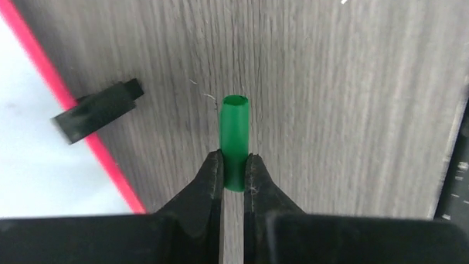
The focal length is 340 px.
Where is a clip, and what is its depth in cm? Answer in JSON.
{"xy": [96, 111], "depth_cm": 13.7}
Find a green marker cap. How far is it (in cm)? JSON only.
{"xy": [234, 135], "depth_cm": 13.3}
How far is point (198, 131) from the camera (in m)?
0.17
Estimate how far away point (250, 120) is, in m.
0.17
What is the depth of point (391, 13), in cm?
13.8
